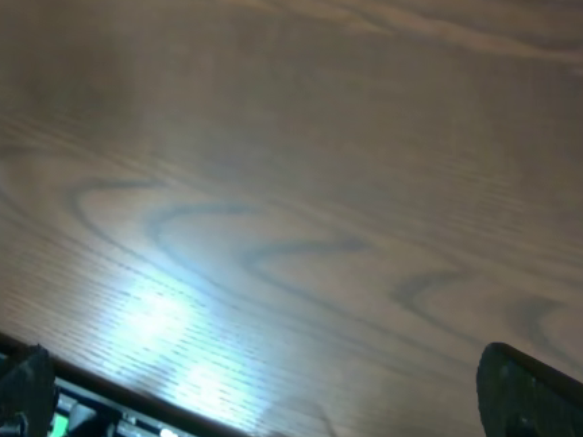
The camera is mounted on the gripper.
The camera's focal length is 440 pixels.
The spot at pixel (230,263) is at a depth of 39.9 cm.
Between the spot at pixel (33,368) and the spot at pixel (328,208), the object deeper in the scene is the spot at pixel (328,208).
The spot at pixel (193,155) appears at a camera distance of 40.4 cm.
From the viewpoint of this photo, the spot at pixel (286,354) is 39.1 cm away.
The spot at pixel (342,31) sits 38.6 cm from the camera.
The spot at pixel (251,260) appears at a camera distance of 39.6 cm.
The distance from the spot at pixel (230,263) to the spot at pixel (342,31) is 22.9 cm.
